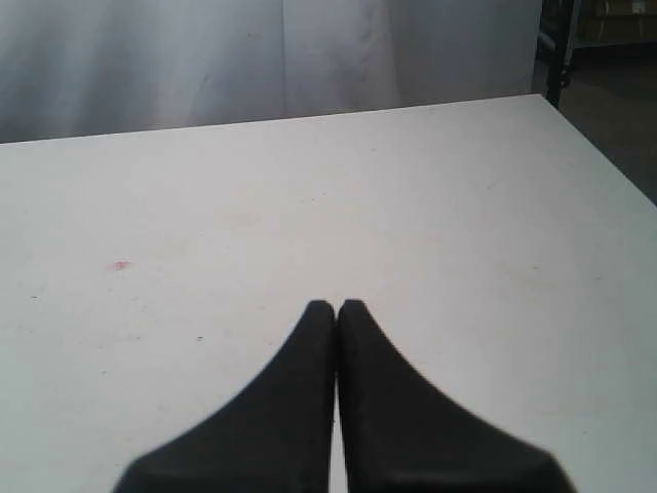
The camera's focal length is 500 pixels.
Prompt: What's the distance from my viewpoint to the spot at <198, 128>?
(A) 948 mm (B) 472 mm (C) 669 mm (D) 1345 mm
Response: C

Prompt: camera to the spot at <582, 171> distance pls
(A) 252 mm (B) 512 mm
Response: B

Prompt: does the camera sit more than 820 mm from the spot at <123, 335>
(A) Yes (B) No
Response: B

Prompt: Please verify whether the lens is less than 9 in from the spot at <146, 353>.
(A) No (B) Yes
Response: A

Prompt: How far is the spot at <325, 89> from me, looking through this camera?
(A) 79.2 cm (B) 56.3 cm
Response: A

